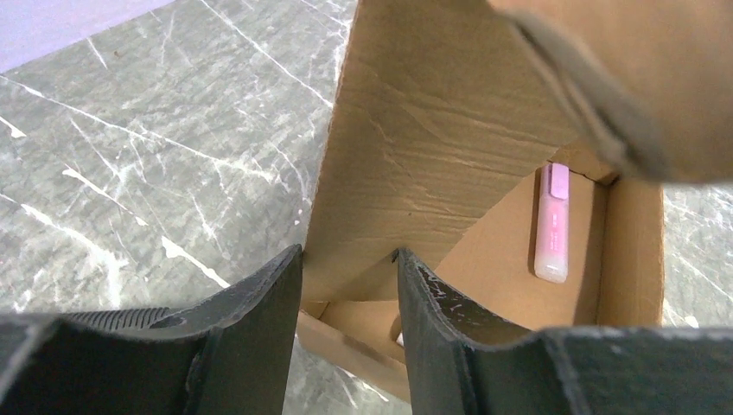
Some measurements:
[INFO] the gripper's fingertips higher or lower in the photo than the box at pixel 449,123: lower
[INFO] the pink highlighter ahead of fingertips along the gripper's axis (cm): 7.6
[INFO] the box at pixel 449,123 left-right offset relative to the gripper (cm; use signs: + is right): 2.7
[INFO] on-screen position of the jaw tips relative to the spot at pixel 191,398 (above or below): above
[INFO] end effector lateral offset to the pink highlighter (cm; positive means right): 14.6
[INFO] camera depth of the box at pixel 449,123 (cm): 9.5
